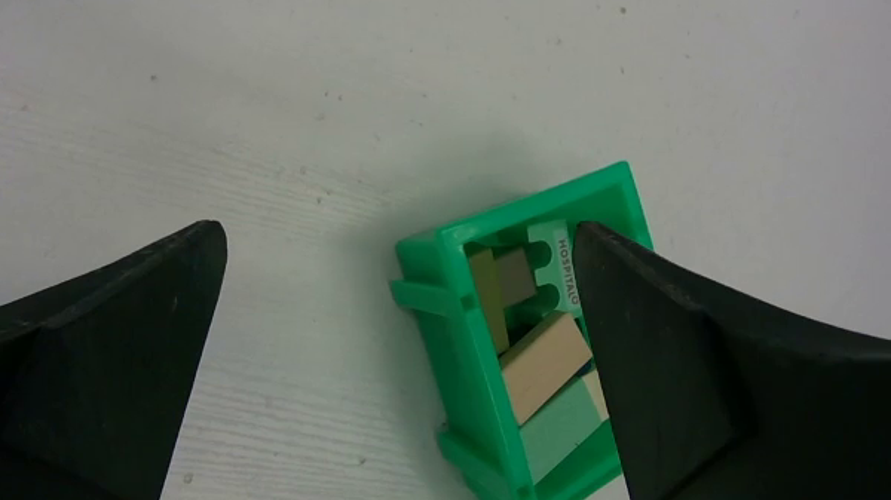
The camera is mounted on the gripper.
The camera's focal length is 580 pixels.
(1) Looking from the bottom of the picture upward, is the brown block near (504,287) seen earlier than the pale green block near (565,429)?
Solution: no
(2) From the camera's view, to which side is the gripper displaced from the brown block near (504,287), right or left?
Solution: left
(3) Scanning the photo from top to bottom, which of the pale green block near (565,429) or the brown block near (504,287) would you reach last?
Solution: the pale green block
